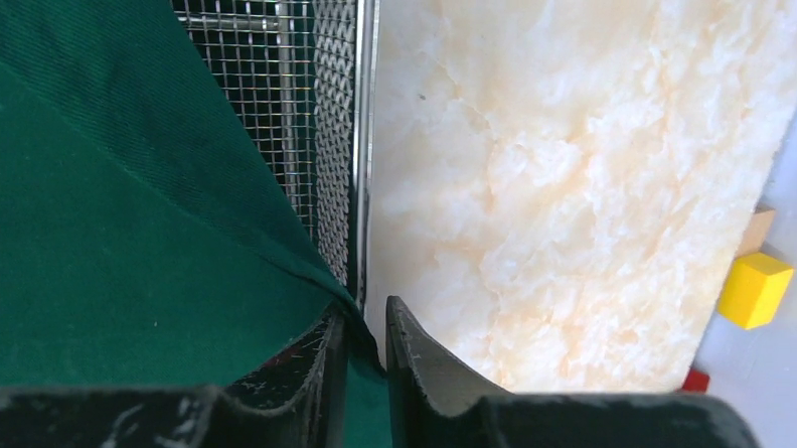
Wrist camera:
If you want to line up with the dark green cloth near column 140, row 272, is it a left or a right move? Looks like left.
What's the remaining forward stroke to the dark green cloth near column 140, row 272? 2.9 centimeters more.
